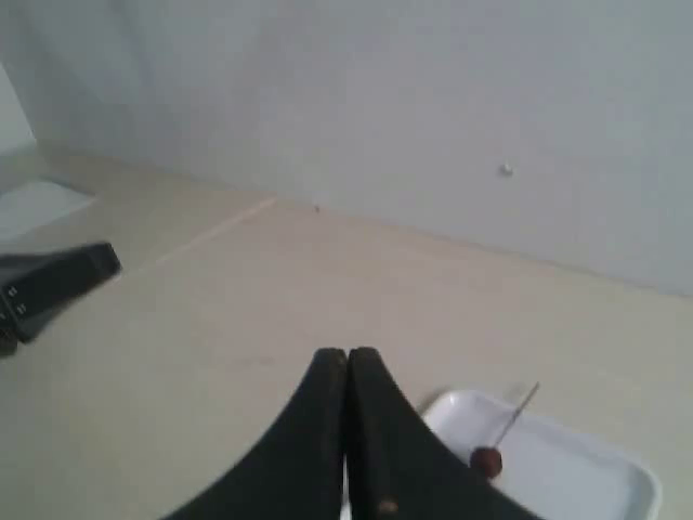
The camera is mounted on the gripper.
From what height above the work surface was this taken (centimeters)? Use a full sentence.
The camera is 40.1 cm above the work surface.
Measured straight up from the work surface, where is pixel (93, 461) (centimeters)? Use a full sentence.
Pixel (93, 461) is 0.0 cm above the work surface.
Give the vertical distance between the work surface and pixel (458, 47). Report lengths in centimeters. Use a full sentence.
Pixel (458, 47) is 27.3 cm above the work surface.
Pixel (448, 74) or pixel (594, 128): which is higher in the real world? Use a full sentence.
Of pixel (448, 74) and pixel (594, 128), pixel (448, 74) is higher.
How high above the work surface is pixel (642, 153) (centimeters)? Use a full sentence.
Pixel (642, 153) is 16.4 cm above the work surface.
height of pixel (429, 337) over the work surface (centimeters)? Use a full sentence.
Relative to the work surface, the height of pixel (429, 337) is 0.0 cm.
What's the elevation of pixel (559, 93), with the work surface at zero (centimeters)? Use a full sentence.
Relative to the work surface, the height of pixel (559, 93) is 22.2 cm.
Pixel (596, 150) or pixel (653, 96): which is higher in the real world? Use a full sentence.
Of pixel (596, 150) and pixel (653, 96), pixel (653, 96) is higher.
